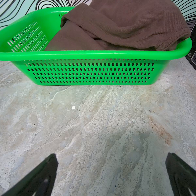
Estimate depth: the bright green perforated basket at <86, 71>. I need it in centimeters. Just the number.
21.6

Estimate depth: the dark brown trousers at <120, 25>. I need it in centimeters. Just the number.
21.1

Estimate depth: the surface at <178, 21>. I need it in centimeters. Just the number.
16.4

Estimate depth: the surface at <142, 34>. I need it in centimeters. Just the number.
18.3

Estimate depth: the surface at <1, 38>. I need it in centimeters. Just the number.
23.7

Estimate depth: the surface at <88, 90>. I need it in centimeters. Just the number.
26.2

